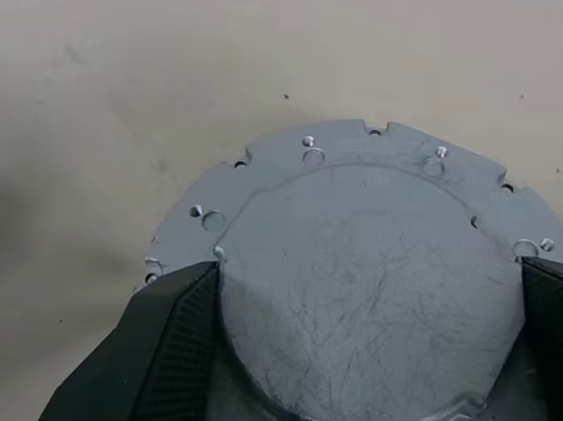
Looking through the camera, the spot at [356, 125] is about 11.3 cm away.
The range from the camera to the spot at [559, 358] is 7.8 cm.
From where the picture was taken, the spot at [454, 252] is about 9.3 cm away.
